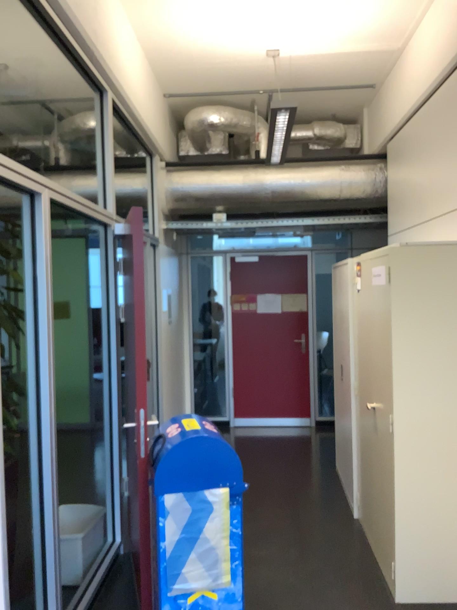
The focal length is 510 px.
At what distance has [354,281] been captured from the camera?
3680mm

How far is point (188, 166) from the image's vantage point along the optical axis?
194 inches

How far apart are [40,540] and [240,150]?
12.5ft

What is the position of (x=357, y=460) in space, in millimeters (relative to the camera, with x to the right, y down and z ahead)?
(938, 1169, 3705)

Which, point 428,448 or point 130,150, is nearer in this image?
point 428,448

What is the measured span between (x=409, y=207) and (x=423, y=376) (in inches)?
68.4

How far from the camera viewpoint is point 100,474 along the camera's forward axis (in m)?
3.23

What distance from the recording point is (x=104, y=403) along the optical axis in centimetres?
324

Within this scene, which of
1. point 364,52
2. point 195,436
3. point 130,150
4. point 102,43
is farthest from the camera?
point 130,150

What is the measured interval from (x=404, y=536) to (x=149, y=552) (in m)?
1.39

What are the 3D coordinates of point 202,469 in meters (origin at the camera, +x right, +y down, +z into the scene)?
(-0.11, 0.72, 2.15)

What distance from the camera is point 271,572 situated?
3025mm

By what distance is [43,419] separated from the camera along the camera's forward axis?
2.23m

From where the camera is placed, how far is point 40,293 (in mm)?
2395

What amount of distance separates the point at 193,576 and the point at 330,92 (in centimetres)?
442

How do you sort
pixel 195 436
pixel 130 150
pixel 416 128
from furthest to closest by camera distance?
pixel 130 150
pixel 416 128
pixel 195 436

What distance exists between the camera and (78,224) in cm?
316

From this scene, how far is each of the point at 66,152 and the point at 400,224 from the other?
9.34 feet

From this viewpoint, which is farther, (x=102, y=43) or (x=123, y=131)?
(x=123, y=131)

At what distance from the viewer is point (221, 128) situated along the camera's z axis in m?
4.84

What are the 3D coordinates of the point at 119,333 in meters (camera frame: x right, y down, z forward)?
(-0.70, 0.23, 3.31)

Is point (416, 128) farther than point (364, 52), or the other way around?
point (364, 52)

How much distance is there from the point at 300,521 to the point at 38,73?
3.41 m
